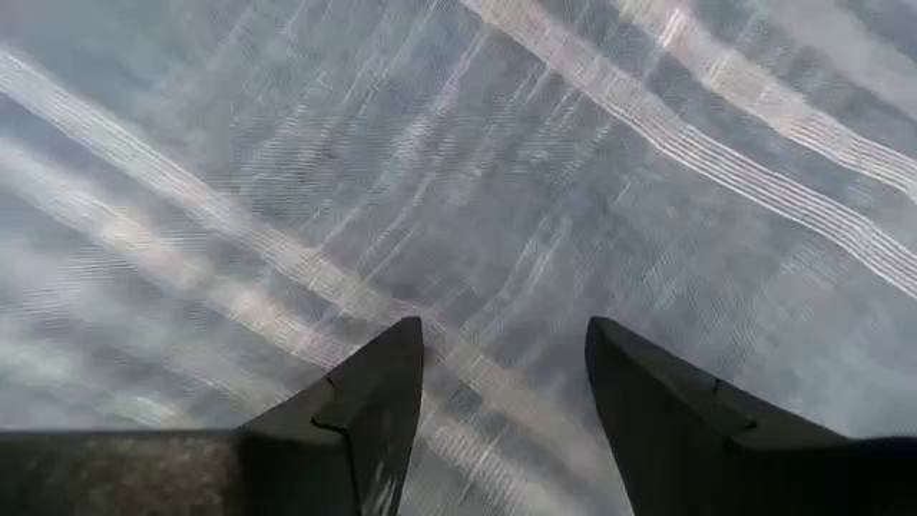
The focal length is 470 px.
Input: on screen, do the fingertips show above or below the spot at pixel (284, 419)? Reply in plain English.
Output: The fingertips appear above the spot at pixel (284, 419) in the photo.
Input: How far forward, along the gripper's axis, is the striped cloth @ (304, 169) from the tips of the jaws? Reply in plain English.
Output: It's 0.9 inches.
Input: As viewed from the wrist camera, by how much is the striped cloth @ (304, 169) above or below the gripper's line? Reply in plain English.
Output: About 1.4 inches up.
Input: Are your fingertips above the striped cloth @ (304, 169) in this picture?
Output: No.
